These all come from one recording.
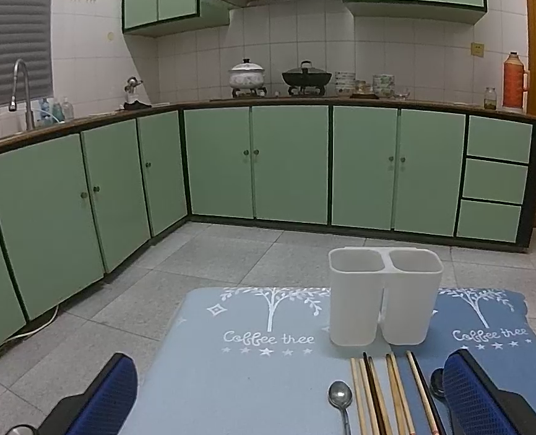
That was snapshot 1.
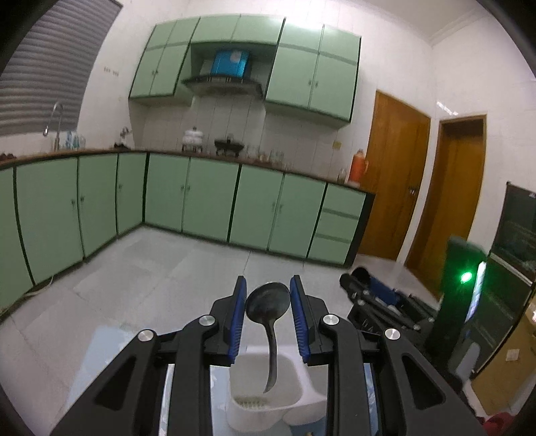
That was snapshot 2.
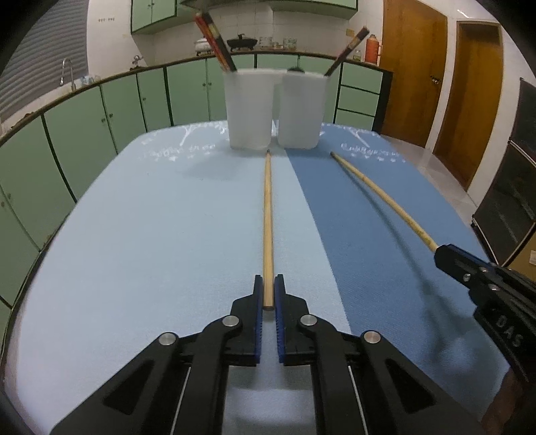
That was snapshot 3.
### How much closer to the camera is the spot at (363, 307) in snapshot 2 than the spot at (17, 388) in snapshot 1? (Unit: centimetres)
88.8 centimeters.

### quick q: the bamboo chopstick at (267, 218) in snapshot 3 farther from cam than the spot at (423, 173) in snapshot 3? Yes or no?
No.

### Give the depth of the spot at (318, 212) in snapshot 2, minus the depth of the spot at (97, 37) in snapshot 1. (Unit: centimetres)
-44.4 centimeters.

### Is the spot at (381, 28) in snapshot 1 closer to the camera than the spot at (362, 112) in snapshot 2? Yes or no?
No.

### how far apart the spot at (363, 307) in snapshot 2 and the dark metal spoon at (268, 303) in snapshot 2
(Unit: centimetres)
8.1 centimeters.

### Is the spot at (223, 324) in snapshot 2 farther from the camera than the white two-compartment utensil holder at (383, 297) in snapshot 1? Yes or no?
No.

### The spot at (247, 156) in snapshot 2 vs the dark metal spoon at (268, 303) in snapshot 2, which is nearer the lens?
The dark metal spoon at (268, 303) in snapshot 2.

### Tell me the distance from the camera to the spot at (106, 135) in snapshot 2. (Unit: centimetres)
145.0 centimeters.

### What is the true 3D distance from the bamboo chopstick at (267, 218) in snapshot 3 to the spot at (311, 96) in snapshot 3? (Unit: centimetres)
19.5 centimeters.

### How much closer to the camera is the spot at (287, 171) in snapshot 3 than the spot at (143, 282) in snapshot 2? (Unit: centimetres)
85.2 centimeters.

